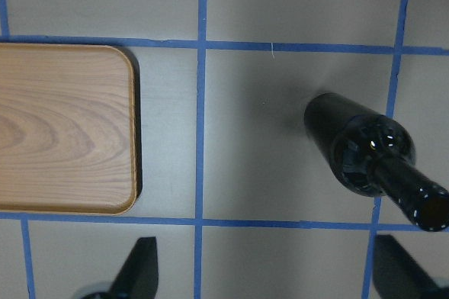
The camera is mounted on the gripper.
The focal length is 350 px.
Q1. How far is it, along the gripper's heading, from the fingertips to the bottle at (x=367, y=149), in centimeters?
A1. Roughly 12.7 cm.

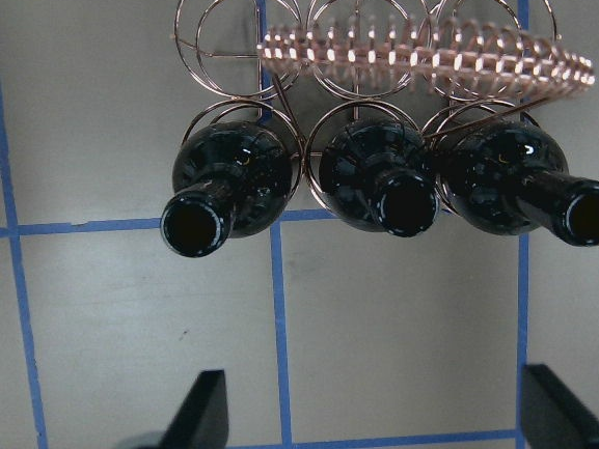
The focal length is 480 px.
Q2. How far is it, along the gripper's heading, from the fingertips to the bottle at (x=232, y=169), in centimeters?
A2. Roughly 9.9 cm.

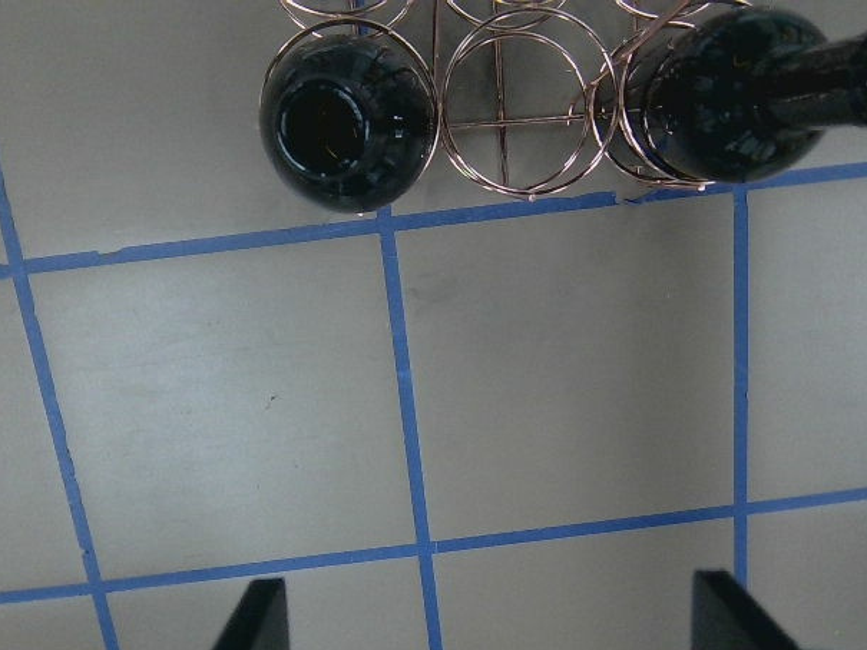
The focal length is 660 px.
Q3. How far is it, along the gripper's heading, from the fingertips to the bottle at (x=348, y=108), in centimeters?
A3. Roughly 3.1 cm.

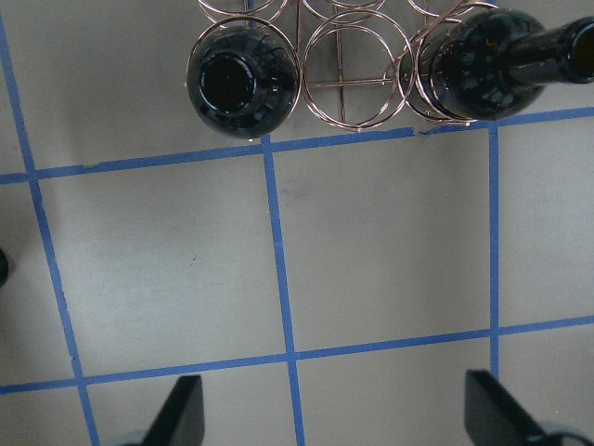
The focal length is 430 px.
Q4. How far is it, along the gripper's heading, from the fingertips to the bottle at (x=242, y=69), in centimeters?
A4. Roughly 3.7 cm.

